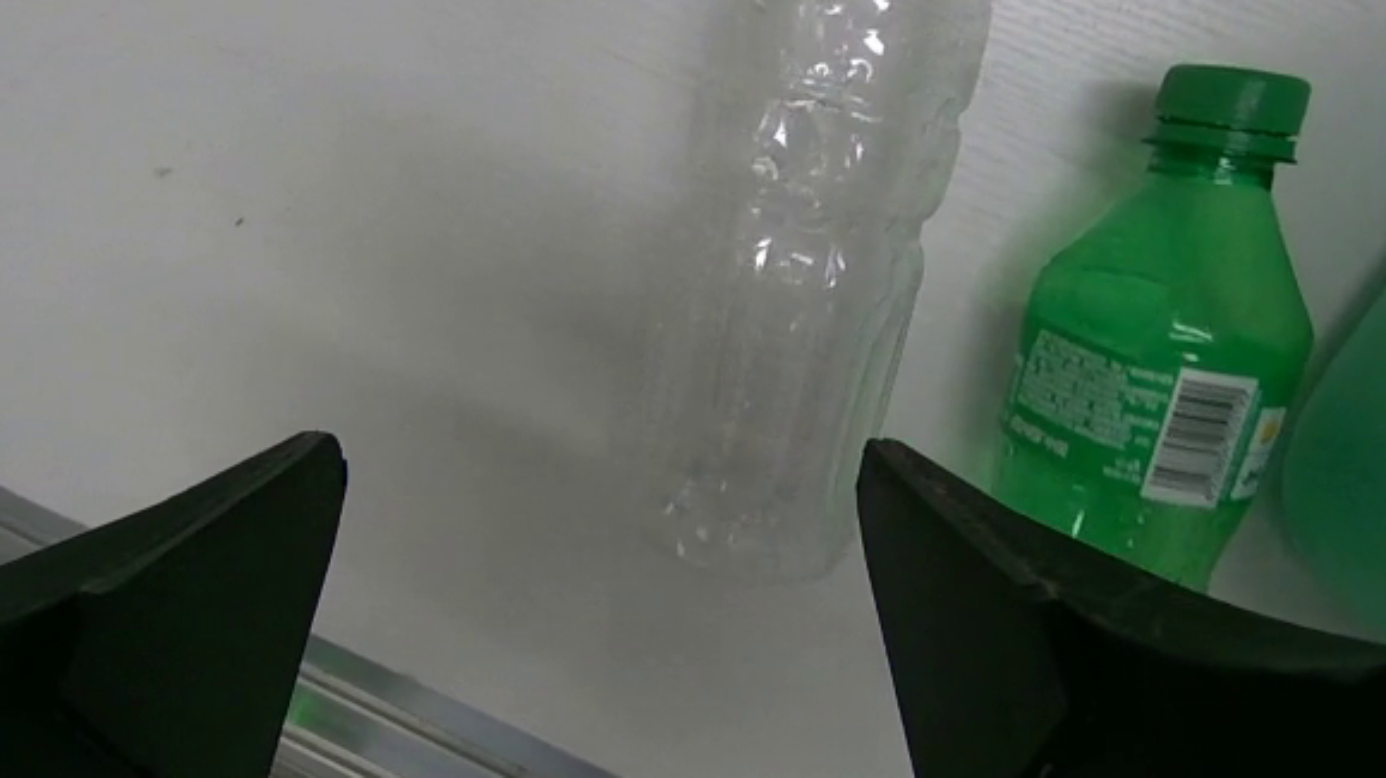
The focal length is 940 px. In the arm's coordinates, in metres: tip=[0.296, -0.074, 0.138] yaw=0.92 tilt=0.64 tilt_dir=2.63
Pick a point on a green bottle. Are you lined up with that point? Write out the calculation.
Green bottle: at (1164, 341)
Going straight down, the gripper lands at: (660, 296)
Error right in the image ≈ 0.116 m
Error up in the image ≈ 0.005 m (as if seen from straight overhead; perspective puts the point's pixel below the landing spot)
Image right, in the arm's axes = (cos(yaw), sin(yaw)) = (cos(0.92), sin(0.92)) = (0.606, 0.796)
Image up, in the arm's axes = (-sin(yaw), cos(yaw)) = (-0.796, 0.606)
Move = error right * image right + error up * image up = 0.116 * (0.606, 0.796) + 0.005 * (-0.796, 0.606) = (0.066, 0.095) m
Goal = tip + move = (0.296, -0.074) + (0.066, 0.095) = (0.362, 0.021) m
Distance to move = sqrt(0.066^2 + 0.095^2) = 0.116 m
Lined up (within 0.02 m)? 0.116 >= 0.02, so no
